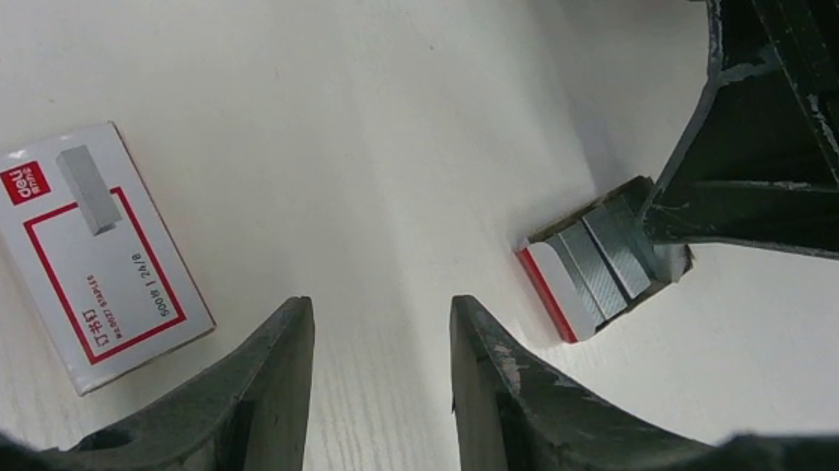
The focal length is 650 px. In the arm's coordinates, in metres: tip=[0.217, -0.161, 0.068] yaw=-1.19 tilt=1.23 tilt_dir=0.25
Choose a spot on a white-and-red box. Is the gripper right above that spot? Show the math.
White-and-red box: at (71, 208)
Going straight down, the gripper lands at: (316, 348)
Gap right in the image: about -0.074 m
Gap up in the image: about 0.034 m
Image right, in the arm's axes = (cos(yaw), sin(yaw)) = (cos(-1.19), sin(-1.19)) = (0.372, -0.928)
Image up, in the arm's axes = (-sin(yaw), cos(yaw)) = (0.928, 0.372)
Move = gap right * image right + gap up * image up = -0.074 * (0.372, -0.928) + 0.034 * (0.928, 0.372) = (0.004, 0.081) m
Target = tip + move = (0.217, -0.161) + (0.004, 0.081) = (0.221, -0.080) m
Distance to move = sqrt(0.004^2 + 0.081^2) = 0.081 m
Lined up (within 0.02 m)? 0.081 >= 0.02, so no
